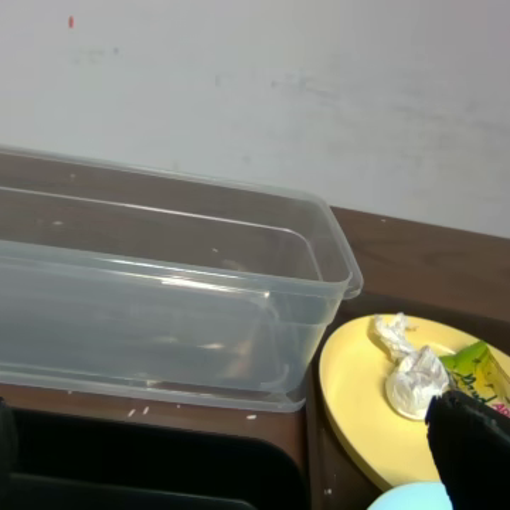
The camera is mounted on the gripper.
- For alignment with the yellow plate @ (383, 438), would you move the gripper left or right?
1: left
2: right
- 2
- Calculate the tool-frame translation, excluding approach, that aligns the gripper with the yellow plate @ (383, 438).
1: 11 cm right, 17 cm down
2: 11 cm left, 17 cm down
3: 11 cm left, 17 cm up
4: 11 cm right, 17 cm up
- 1
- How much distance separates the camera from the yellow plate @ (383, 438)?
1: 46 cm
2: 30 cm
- 2
